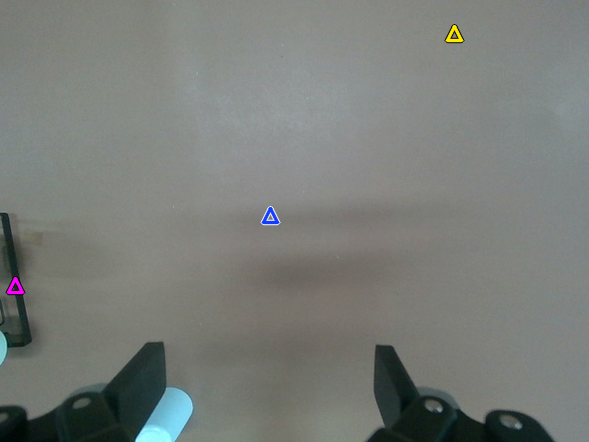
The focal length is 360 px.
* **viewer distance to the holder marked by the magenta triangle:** 58 centimeters
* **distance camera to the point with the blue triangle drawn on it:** 56 centimeters
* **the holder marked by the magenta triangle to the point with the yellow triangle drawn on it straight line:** 79 centimeters
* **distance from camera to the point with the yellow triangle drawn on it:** 51 centimeters
